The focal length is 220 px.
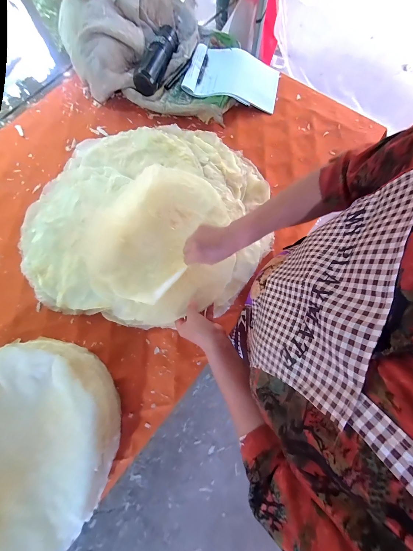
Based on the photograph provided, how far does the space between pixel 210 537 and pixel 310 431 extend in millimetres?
1506

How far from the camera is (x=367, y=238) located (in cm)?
20.8

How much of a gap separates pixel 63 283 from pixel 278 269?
1.757 feet

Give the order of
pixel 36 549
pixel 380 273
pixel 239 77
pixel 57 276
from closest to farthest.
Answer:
pixel 380 273, pixel 36 549, pixel 57 276, pixel 239 77

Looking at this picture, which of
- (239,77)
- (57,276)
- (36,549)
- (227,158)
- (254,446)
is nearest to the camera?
(254,446)

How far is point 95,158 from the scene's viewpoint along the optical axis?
644 millimetres

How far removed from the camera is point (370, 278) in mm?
186

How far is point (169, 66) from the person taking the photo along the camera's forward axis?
728 millimetres

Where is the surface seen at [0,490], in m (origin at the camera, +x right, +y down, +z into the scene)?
(-0.377, 0.394, 0.396)

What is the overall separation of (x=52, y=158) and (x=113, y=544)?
1795mm

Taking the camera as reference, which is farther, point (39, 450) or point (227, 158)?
point (227, 158)

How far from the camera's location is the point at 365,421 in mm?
156

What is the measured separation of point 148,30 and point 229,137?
453mm

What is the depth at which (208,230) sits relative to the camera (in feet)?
1.42

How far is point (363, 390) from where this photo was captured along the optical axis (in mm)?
164

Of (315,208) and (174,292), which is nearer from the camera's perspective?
(315,208)

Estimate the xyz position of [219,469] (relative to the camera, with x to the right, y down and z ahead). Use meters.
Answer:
(0.067, 1.029, 1.146)

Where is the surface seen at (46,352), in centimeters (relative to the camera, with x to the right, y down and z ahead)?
(-33.4, 16.1, 45.2)

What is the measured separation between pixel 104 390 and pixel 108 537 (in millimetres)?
1299

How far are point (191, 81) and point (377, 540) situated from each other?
1.02 metres

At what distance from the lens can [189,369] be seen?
52.4cm

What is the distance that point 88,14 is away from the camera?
665 mm
